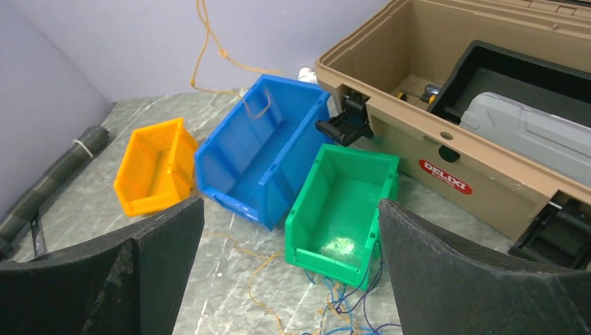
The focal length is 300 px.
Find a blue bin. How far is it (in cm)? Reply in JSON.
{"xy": [255, 157], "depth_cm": 60.2}
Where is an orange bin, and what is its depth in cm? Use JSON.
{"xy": [155, 181], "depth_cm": 64.2}
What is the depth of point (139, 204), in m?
0.559
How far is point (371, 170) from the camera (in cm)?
46.5
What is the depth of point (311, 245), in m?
0.468
